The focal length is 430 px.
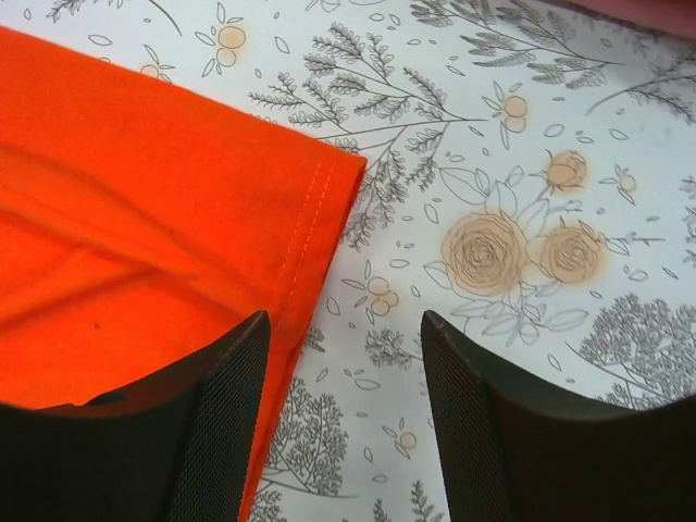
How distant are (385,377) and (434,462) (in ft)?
0.147

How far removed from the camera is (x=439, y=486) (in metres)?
0.194

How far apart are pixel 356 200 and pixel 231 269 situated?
0.065 meters

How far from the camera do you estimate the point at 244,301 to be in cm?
17.9

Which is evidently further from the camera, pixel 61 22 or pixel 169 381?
pixel 61 22

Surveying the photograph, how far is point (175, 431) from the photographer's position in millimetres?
70

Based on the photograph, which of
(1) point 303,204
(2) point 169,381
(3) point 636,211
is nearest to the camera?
(2) point 169,381

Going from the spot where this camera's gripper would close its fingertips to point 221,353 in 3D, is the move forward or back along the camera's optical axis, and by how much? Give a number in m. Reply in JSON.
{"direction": "back", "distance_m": 0.047}

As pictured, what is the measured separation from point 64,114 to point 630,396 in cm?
28.9

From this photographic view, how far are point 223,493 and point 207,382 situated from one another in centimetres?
3.0

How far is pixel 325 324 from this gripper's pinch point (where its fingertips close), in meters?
0.049

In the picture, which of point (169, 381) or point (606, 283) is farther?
point (606, 283)

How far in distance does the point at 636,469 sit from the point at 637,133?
8.22 inches

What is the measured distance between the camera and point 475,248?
19.8 centimetres

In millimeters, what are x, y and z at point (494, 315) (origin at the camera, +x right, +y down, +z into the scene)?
(67, 23, 197)

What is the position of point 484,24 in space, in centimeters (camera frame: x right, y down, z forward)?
(6.5, -11.5, 20.2)

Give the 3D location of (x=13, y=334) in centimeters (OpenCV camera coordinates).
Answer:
(-15.1, 3.1, 19.0)

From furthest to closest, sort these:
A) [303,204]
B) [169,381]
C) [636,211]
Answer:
1. [636,211]
2. [303,204]
3. [169,381]

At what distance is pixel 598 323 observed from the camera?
0.648 feet

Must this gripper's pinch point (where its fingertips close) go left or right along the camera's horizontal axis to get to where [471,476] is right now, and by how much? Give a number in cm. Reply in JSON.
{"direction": "right", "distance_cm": 2.7}

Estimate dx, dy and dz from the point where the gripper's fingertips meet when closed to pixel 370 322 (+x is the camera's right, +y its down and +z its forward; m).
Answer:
(0.011, 0.007, 0.048)

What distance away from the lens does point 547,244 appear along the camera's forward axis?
0.199 meters

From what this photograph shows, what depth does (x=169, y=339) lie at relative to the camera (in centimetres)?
19.2

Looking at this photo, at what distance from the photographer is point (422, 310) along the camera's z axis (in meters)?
0.197

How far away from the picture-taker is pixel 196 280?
0.592 feet

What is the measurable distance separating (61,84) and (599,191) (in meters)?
0.254

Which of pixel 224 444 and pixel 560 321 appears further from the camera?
pixel 560 321
